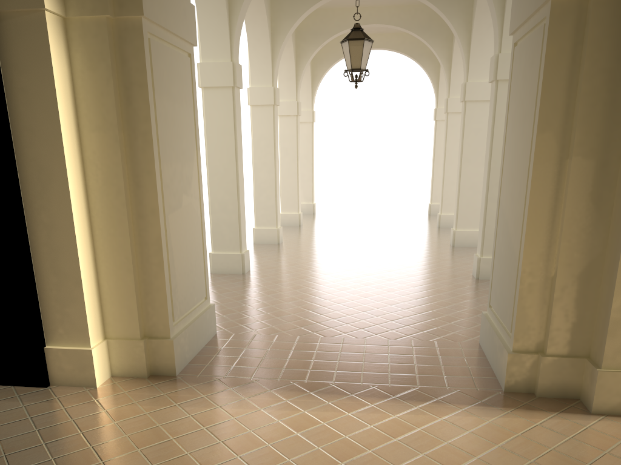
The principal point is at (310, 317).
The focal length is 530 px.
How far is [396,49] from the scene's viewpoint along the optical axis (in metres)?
19.7

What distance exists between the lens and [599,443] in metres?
4.46

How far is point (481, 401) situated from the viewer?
523 centimetres

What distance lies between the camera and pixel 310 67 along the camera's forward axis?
19920mm

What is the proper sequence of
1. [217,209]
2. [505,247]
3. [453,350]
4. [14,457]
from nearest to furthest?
[14,457]
[505,247]
[453,350]
[217,209]

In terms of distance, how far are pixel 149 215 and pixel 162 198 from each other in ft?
0.79

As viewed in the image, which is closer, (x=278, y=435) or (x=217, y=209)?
(x=278, y=435)

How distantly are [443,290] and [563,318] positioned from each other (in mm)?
4436

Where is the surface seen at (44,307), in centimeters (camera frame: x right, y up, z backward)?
(-273, 9, -546)

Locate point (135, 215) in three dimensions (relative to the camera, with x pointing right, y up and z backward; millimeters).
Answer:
(-1800, 1044, -5465)

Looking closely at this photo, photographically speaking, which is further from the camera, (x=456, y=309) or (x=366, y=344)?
(x=456, y=309)

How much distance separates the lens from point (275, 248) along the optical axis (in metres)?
13.9

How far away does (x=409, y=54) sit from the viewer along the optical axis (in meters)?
19.7

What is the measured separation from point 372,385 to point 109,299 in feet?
9.67

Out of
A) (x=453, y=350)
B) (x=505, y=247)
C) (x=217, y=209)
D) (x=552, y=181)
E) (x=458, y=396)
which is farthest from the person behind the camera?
(x=217, y=209)

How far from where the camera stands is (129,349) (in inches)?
227

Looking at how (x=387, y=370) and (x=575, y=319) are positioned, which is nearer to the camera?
(x=575, y=319)

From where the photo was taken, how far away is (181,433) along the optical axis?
15.3 feet

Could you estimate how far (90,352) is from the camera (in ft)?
18.0

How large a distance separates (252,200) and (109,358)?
24010 millimetres

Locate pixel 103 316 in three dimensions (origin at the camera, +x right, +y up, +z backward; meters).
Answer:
(-2.24, 0.00, -5.74)

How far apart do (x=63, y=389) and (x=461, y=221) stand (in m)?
10.9

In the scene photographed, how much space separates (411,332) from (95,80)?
15.7ft
